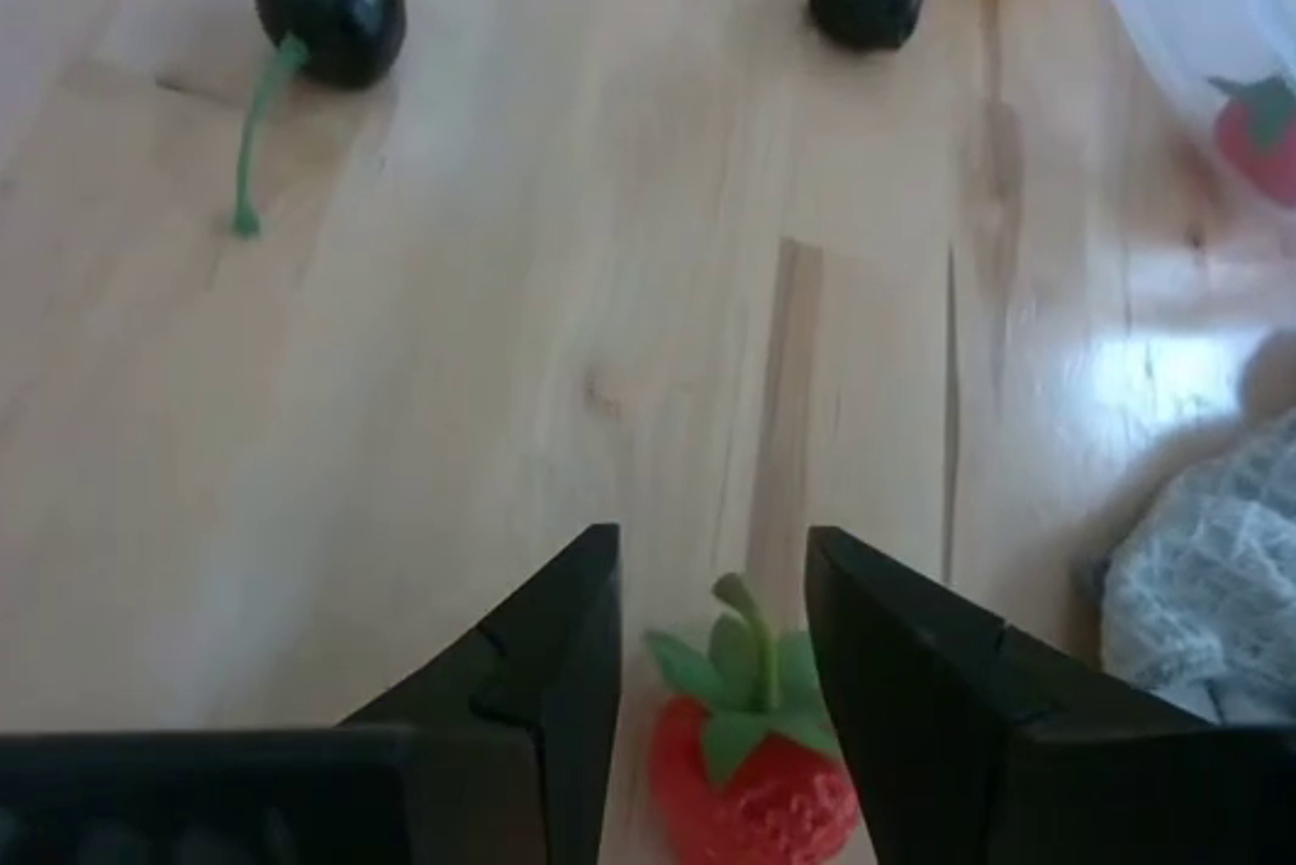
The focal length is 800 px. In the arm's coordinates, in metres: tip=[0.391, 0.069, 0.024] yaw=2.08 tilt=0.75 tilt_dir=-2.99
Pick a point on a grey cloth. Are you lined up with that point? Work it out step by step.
Grey cloth: pixel (1272, 583)
Spot straight below the gripper: (658, 589)
Gap right in the image ≈ 0.119 m
Gap up in the image ≈ 0.002 m
Image right, in the arm's axes = (cos(yaw), sin(yaw)) = (cos(2.08), sin(2.08)) = (-0.487, 0.873)
Image up, in the arm's axes = (-sin(yaw), cos(yaw)) = (-0.873, -0.487)
Move = gap right × image right + gap up × image up = 0.119 × (-0.487, 0.873) + 0.002 × (-0.873, -0.487) = (-0.060, 0.103) m
Target = tip + move = (0.391, 0.069) + (-0.060, 0.103) = (0.331, 0.172) m
Length of the move = √((-0.060)² + 0.103²) = 0.119 m
Lined up (within 0.02 m)? 0.119 ≥ 0.02, so no
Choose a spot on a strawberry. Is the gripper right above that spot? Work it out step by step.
Strawberry: pixel (751, 783)
Spot straight below the gripper: (658, 589)
Gap right in the image ≈ 0.007 m
Gap up in the image ≈ -0.029 m
Image right, in the arm's axes = (cos(yaw), sin(yaw)) = (cos(2.08), sin(2.08)) = (-0.487, 0.873)
Image up, in the arm's axes = (-sin(yaw), cos(yaw)) = (-0.873, -0.487)
Move = gap right × image right + gap up × image up = 0.007 × (-0.487, 0.873) + (-0.029) × (-0.873, -0.487) = (0.022, 0.020) m
Target = tip + move = (0.391, 0.069) + (0.022, 0.020) = (0.413, 0.089) m
Length of the move = √(0.022² + 0.020²) = 0.030 m
Lined up (within 0.02 m)? 0.030 ≥ 0.02, so no
